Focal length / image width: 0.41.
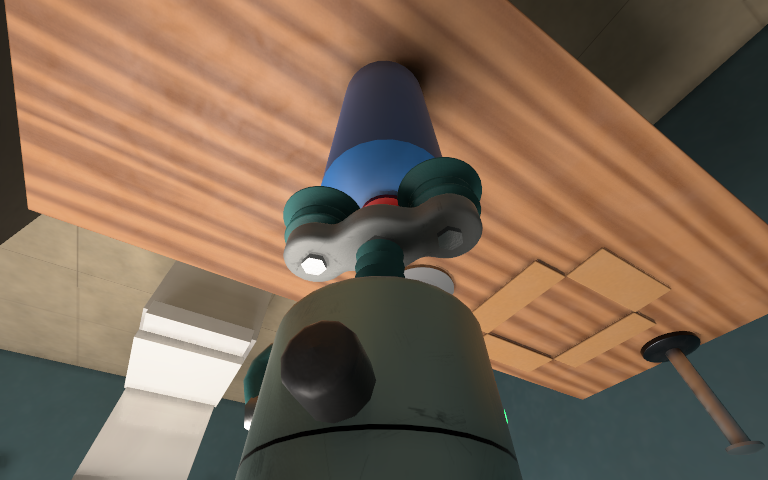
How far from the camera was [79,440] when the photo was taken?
1994mm

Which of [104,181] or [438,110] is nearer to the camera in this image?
[438,110]

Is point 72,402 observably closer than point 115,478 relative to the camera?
No

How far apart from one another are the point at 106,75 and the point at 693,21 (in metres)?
1.447

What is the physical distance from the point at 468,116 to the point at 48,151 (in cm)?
43.3

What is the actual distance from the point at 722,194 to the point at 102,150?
0.688m

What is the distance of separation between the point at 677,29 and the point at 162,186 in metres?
1.416

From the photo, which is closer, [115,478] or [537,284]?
[537,284]

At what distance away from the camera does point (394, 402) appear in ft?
0.162

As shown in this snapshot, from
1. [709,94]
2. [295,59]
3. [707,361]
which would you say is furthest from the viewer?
[709,94]

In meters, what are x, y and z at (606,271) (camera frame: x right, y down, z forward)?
(0.309, 0.044, 0.458)

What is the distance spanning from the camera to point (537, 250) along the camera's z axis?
43.9 cm

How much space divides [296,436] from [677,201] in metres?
0.501

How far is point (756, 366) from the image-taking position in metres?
0.734

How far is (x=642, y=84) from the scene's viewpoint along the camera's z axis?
3.598 feet

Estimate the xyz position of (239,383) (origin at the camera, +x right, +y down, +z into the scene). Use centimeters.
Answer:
(-104.7, 104.0, 239.5)

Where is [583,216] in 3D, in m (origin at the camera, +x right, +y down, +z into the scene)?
(0.243, -0.029, 0.403)

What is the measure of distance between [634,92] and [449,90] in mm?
1178

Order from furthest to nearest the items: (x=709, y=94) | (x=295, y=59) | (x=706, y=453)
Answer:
1. (x=709, y=94)
2. (x=706, y=453)
3. (x=295, y=59)

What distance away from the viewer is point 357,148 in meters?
0.165

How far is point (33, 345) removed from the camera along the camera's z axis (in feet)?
6.764

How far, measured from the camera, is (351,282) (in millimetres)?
68

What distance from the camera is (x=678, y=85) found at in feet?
3.607
